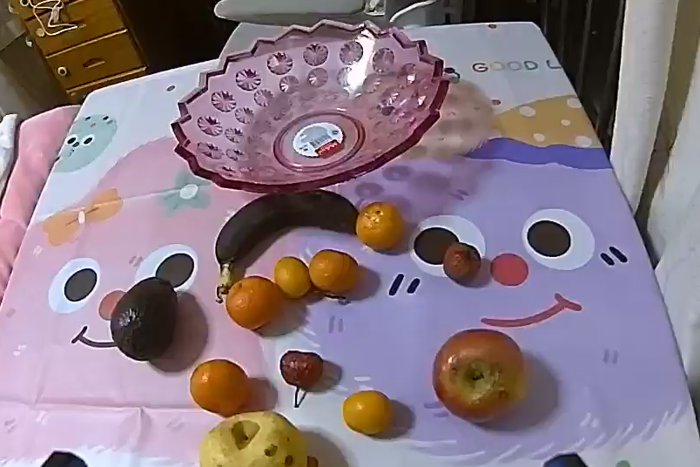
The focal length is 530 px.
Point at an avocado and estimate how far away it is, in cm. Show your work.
Pixel: (145, 319)
Edge pixels: (112, 312), (177, 324)
Span in the image = √((177 - 112)² + (324 - 312)²) = 66 px
Real span ≈ 5.6 cm
Distance = focal length · real span / span in the image = 530 · 5.6 / 66 = 45.0 cm
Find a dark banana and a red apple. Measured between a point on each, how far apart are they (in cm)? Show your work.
Dark banana: pixel (283, 221), depth ≈ 48.4 cm
Red apple: pixel (479, 375), depth ≈ 33.8 cm
Offset in the image plane ≈ 18.4 cm
Depth offset = 48.4 - 33.8 = 14.6 cm
Total distance = √(offset in the image plane² + depth offset²) = √(18.4² + 14.6²) = 23.5 cm
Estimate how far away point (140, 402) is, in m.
0.433
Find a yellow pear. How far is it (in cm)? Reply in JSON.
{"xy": [252, 456], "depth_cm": 33.0}
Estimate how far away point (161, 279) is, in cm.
46.0
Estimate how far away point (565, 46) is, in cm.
86.4
